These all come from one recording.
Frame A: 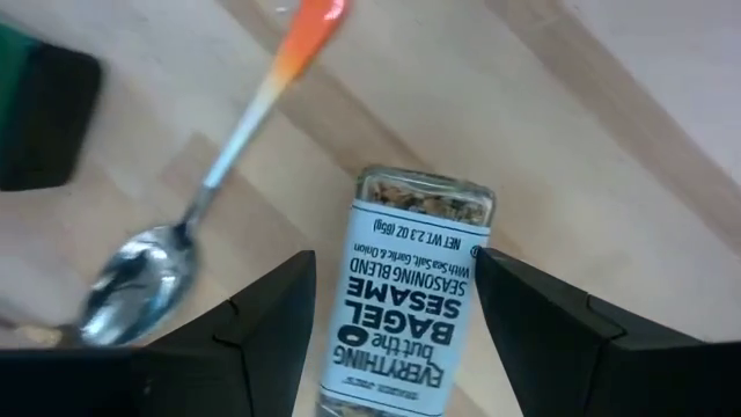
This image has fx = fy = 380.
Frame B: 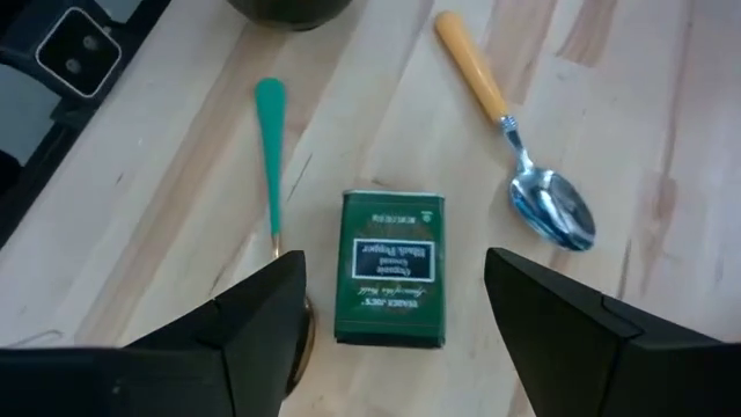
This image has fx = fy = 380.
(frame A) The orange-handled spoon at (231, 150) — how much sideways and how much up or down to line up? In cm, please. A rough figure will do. left 7, then up 2
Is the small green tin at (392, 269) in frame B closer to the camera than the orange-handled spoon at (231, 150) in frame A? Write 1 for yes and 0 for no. 0
